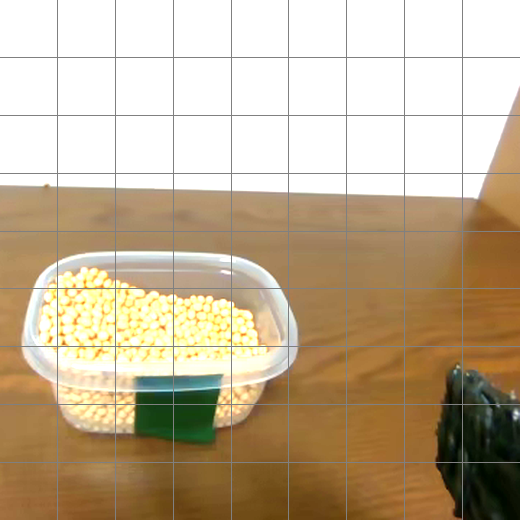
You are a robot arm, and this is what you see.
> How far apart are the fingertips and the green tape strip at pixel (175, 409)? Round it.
Approximately 18cm.
